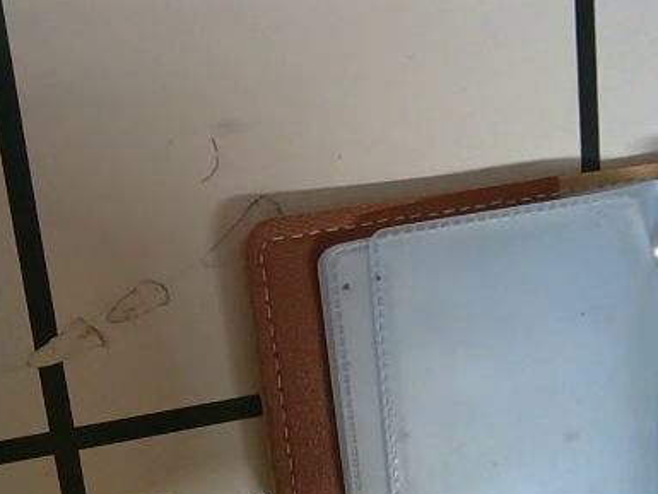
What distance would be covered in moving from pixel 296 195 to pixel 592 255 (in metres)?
0.052

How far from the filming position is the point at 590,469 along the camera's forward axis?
0.416ft

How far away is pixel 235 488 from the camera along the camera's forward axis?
0.114m

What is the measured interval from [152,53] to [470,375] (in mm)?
75

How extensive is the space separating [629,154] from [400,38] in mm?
50

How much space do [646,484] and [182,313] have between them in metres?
0.093

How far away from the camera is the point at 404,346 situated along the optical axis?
0.379ft

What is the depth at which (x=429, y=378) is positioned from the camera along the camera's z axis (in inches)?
4.60

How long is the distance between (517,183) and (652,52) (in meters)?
0.036

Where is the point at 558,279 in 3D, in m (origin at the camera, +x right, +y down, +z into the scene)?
(0.039, 0.006, 0.120)

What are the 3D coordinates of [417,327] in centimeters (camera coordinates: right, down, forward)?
(1.5, 1.4, 11.6)

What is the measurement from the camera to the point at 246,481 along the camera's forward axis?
11.5 cm

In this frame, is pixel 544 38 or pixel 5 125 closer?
pixel 5 125

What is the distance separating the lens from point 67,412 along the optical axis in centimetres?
10.4

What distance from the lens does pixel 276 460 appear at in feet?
0.376

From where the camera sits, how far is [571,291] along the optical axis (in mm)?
121

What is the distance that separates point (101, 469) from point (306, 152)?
0.063m

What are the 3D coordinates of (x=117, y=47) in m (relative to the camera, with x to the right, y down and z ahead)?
(-0.033, -0.031, 0.102)

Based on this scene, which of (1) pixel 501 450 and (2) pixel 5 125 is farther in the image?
(1) pixel 501 450

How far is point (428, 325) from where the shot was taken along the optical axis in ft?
0.381
